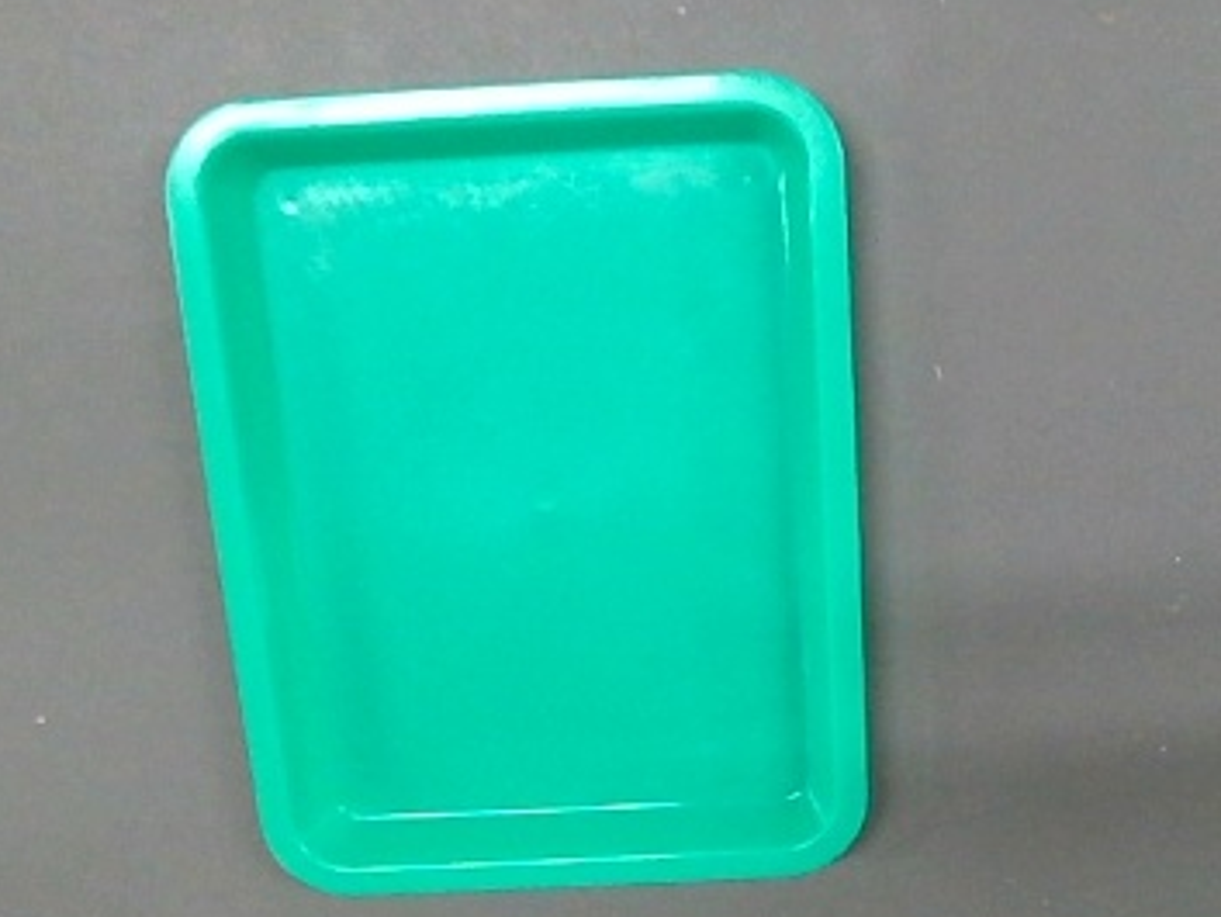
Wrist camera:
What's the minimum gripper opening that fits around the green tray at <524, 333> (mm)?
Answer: To fit around the green tray at <524, 333>, the fingers should spread 260 mm.
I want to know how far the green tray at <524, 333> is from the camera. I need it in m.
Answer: From the lens, the green tray at <524, 333> is about 0.555 m away.
